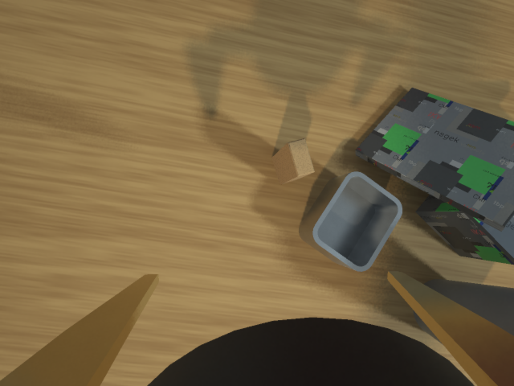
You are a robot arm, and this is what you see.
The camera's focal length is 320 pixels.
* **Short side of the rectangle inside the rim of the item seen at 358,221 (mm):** 48
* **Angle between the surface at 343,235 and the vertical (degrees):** 90
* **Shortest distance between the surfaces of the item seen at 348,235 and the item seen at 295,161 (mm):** 27
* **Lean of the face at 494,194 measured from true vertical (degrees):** 52
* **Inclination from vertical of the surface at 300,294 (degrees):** 90
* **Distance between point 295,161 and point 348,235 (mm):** 103
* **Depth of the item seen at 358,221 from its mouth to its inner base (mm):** 36
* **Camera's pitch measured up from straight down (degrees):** 9
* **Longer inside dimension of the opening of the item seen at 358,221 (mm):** 60
